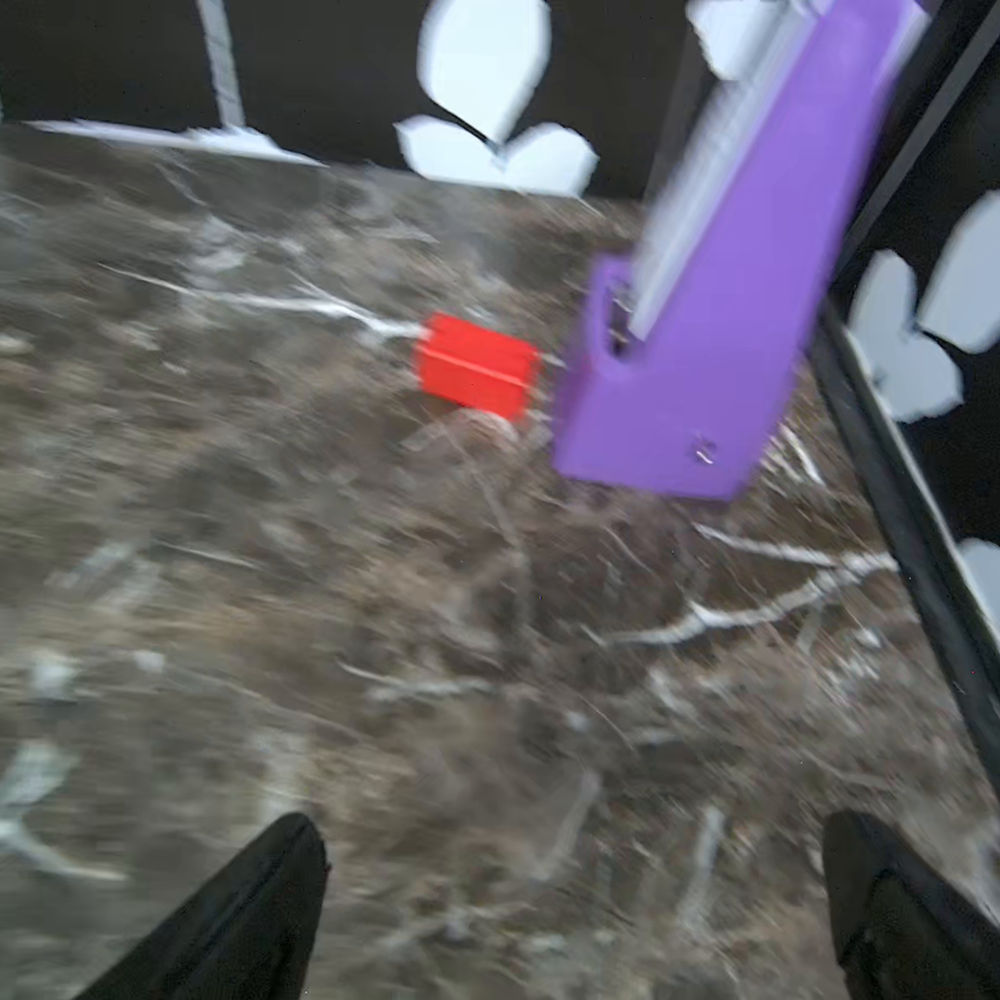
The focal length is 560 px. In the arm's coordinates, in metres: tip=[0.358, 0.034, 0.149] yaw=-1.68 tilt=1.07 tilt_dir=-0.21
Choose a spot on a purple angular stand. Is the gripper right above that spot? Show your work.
Purple angular stand: at (711, 347)
Going straight down, the gripper lands at: (503, 880)
Error right in the image ≈ 0.068 m
Error up in the image ≈ 0.177 m
Image right, in the arm's axes = (cos(yaw), sin(yaw)) = (cos(-1.68), sin(-1.68)) = (-0.109, -0.994)
Image up, in the arm's axes = (-sin(yaw), cos(yaw)) = (0.994, -0.109)
Move = error right * image right + error up * image up = 0.068 * (-0.109, -0.994) + 0.177 * (0.994, -0.109) = (0.169, -0.087) m
Target = tip + move = (0.358, 0.034) + (0.169, -0.087) = (0.527, -0.053) m
Length of the move = sqrt(0.169^2 + (-0.087)^2) = 0.190 m
Lined up (within 0.02 m)? 0.190 >= 0.02, so no
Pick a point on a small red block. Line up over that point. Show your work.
Small red block: at (478, 362)
Going straight down, the gripper lands at: (503, 880)
Error right in the image ≈ -0.031 m
Error up in the image ≈ 0.209 m
Image right, in the arm's axes = (cos(yaw), sin(yaw)) = (cos(-1.68), sin(-1.68)) = (-0.109, -0.994)
Image up, in the arm's axes = (-sin(yaw), cos(yaw)) = (0.994, -0.109)
Move = error right * image right + error up * image up = -0.031 * (-0.109, -0.994) + 0.209 * (0.994, -0.109) = (0.211, 0.008) m
Target = tip + move = (0.358, 0.034) + (0.211, 0.008) = (0.569, 0.042) m
Length of the move = sqrt(0.211^2 + 0.008^2) = 0.211 m
Lined up before moving (within 0.02 m)? 0.211 >= 0.02, so no
